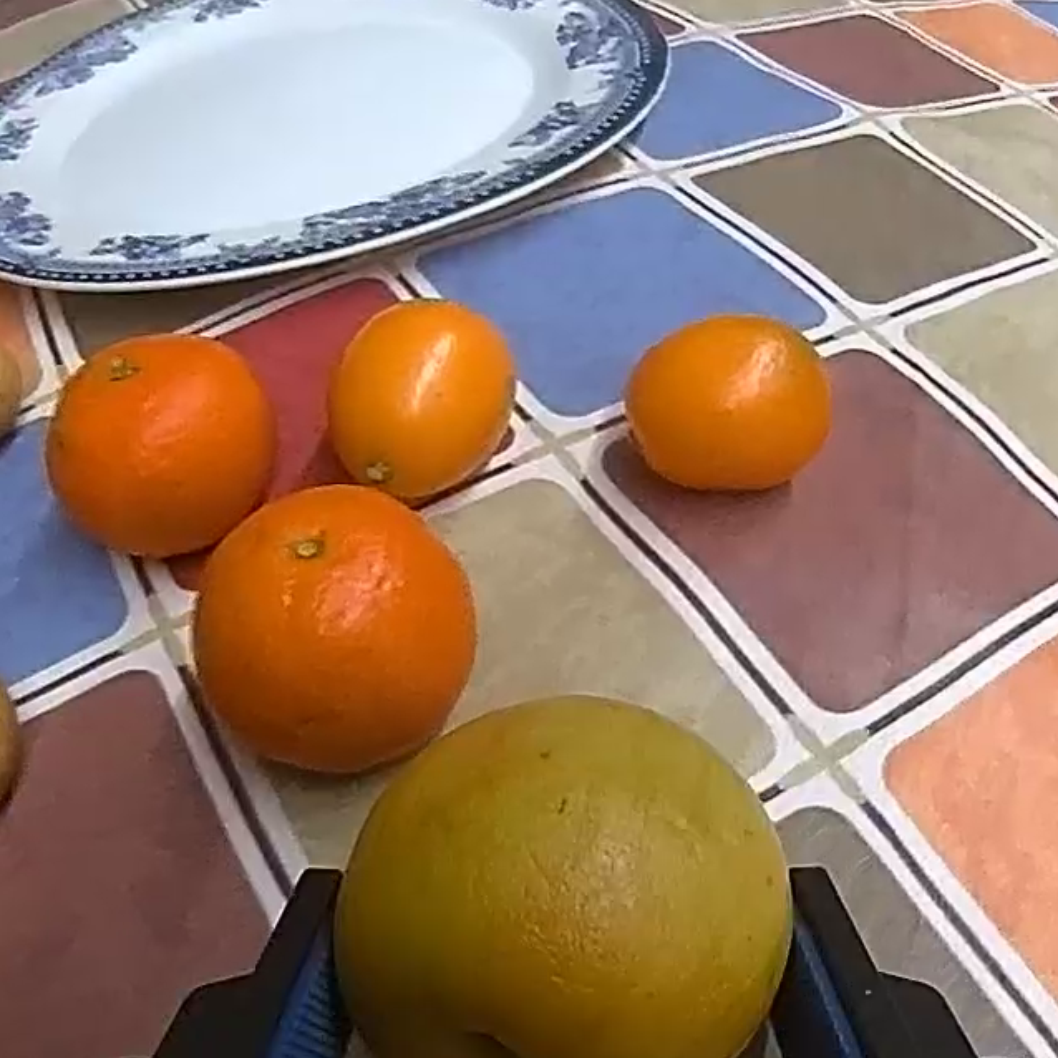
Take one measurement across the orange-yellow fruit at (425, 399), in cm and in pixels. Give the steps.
Physical size ≈ 3.0 cm
Opposite edges: (339, 364), (503, 432)
Apparent size = sqrt((503 - 339)^2 + (432 - 364)^2) = 178 px
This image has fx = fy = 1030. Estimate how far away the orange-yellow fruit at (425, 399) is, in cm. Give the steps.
Distance = focal length * physical size / apparent size = 1030 * 3.0 / 178 = 17.4 cm
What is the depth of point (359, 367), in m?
0.165
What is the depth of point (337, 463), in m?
0.185
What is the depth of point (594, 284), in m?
0.215
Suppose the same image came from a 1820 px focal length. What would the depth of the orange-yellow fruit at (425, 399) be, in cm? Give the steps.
Distance = focal length * physical size / apparent size = 1820 * 3.0 / 178 = 30.7 cm
